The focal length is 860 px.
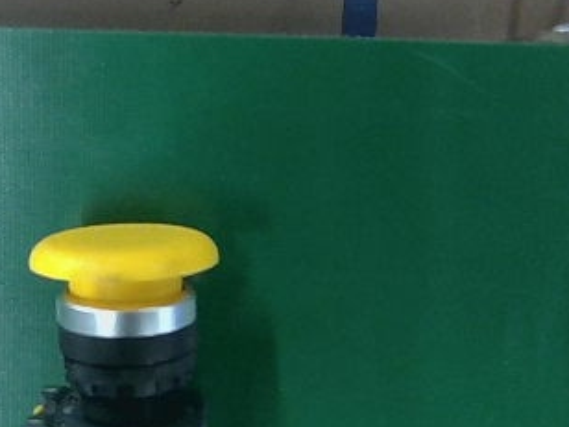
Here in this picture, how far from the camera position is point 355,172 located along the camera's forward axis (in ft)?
0.653

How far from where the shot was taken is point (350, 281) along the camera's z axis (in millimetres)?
201

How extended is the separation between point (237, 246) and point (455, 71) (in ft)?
0.205

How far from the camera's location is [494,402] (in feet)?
0.678

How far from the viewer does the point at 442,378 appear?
205 millimetres

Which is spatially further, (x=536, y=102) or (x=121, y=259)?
(x=536, y=102)

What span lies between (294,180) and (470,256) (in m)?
0.044

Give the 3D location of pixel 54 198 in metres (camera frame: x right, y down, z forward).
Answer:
(-0.053, -0.003, 0.194)

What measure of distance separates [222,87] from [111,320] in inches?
2.33

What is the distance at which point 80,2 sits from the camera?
0.257m

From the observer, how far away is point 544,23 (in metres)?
0.269

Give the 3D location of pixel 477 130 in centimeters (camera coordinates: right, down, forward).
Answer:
(4.3, -1.9, 20.0)

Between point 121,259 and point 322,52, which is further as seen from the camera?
point 322,52

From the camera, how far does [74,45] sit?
0.190 meters

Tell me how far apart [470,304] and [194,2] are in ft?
0.403

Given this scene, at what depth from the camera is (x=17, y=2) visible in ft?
0.838

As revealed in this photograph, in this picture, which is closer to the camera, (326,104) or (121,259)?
(121,259)

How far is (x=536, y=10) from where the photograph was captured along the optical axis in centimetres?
26.8

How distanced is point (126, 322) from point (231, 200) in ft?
0.135

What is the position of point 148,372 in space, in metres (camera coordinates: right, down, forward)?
(-0.028, 0.032, 0.174)
